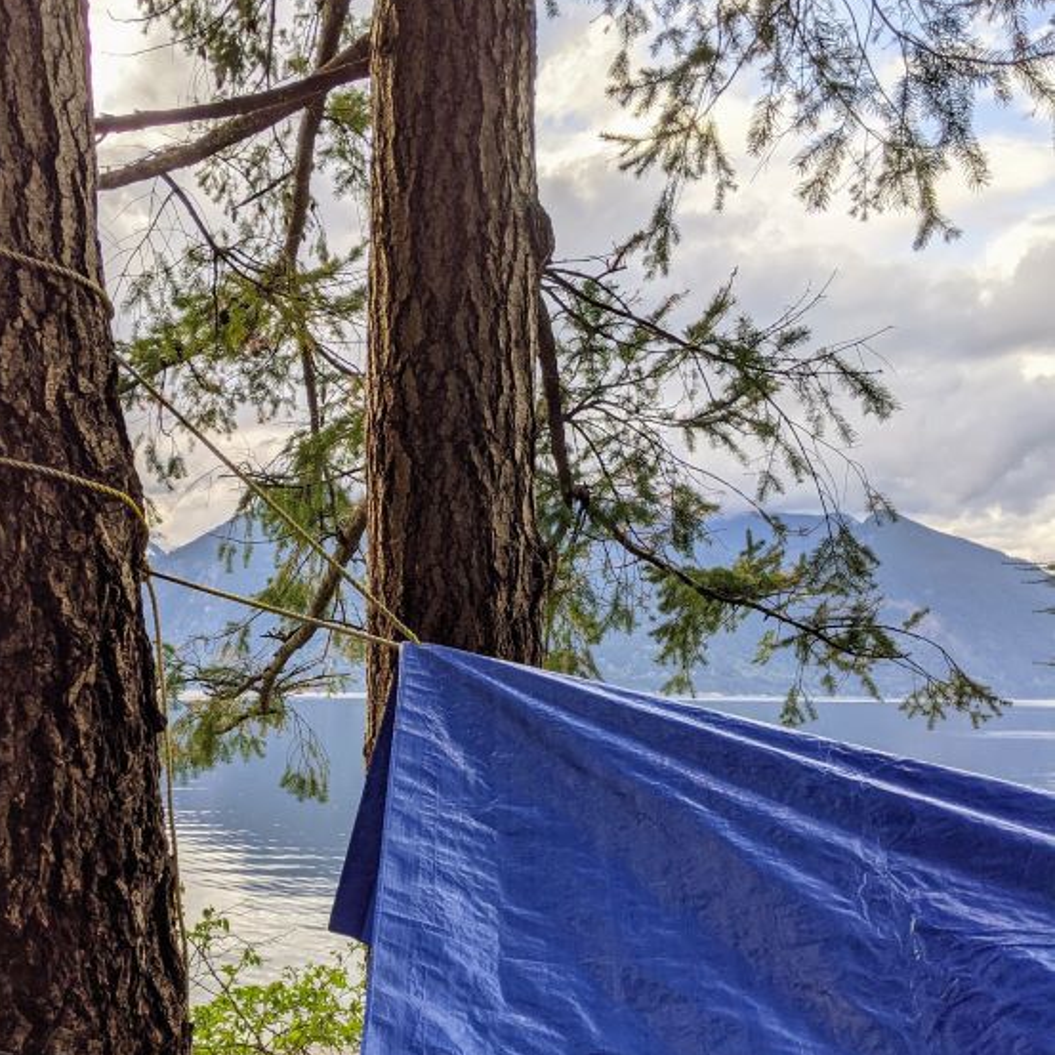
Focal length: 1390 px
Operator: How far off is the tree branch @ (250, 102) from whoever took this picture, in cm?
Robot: 251
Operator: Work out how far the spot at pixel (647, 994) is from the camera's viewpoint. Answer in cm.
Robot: 133
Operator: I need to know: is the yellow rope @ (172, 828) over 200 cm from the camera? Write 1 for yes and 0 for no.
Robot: 0
